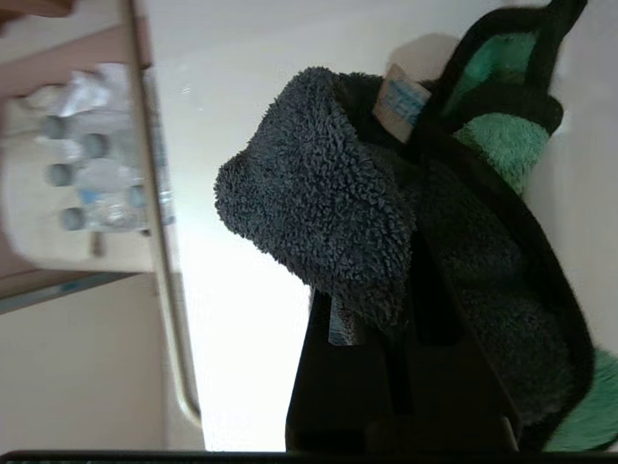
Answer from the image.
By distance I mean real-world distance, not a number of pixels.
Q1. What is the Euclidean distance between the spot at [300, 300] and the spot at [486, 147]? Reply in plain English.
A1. The distance separating the spot at [300, 300] and the spot at [486, 147] is roughly 0.166 metres.

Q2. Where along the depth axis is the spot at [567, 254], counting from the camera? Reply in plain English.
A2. The picture puts the spot at [567, 254] at a depth of 0.194 metres.

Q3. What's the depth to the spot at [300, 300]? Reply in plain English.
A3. The camera is separated from the spot at [300, 300] by 0.269 metres.

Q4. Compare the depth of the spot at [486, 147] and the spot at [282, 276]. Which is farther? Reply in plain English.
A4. Of the pair the spot at [486, 147] and the spot at [282, 276], the one farther out is the spot at [282, 276].

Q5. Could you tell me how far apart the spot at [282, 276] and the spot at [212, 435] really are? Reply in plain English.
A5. The distance of the spot at [282, 276] from the spot at [212, 435] is about 0.152 metres.

